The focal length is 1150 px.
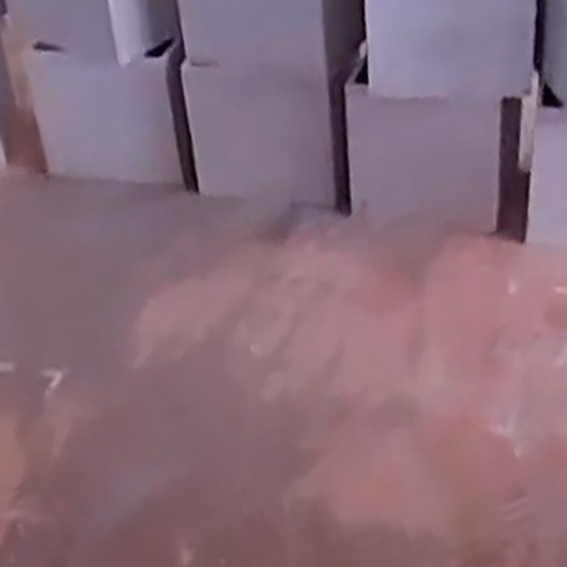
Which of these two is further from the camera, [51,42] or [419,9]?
[51,42]

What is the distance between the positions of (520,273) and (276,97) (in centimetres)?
22.8

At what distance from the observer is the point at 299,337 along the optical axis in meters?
0.754

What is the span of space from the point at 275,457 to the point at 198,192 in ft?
1.026

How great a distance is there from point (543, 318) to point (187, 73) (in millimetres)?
316

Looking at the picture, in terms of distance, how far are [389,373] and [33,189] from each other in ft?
1.198

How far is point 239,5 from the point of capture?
32.19 inches

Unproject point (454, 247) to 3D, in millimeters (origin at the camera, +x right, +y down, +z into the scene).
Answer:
(124, -26, 820)

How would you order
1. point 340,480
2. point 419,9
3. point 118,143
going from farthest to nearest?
point 118,143 > point 419,9 > point 340,480

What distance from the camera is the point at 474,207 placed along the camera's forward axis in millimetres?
834

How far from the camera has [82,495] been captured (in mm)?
659

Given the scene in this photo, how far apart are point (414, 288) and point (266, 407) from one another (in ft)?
0.486

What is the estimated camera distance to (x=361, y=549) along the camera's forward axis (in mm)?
609

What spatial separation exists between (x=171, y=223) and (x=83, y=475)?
26.7 cm

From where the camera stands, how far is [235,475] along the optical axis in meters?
0.662

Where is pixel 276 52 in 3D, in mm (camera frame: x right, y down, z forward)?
(-4, -168, 846)

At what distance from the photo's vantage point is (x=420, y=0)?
0.747 meters

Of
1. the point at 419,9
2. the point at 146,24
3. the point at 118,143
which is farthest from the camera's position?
the point at 118,143

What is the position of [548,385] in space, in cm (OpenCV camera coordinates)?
(16.4, 6.3, 69.5)

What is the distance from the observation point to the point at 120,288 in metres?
0.815

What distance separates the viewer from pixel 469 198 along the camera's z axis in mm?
832

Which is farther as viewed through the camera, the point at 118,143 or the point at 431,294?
the point at 118,143
